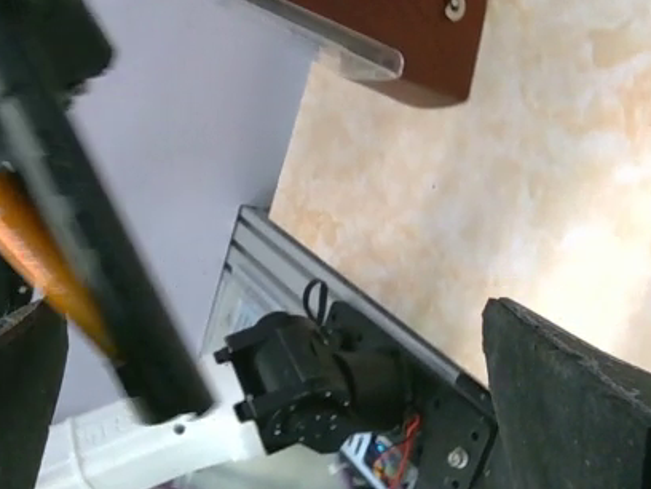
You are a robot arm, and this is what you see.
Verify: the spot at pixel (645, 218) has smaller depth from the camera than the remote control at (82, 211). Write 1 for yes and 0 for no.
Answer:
0
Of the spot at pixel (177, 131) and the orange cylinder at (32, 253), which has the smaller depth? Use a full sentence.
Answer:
For the spot at pixel (177, 131) versus the orange cylinder at (32, 253), closer to the camera is the orange cylinder at (32, 253).
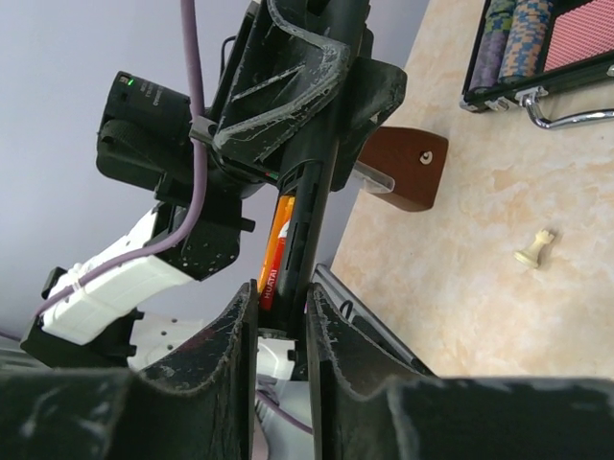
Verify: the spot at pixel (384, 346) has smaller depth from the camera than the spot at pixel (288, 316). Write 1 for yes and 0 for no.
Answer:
0
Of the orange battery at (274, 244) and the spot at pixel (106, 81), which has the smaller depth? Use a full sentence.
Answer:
For the orange battery at (274, 244) versus the spot at pixel (106, 81), closer to the camera is the orange battery at (274, 244).
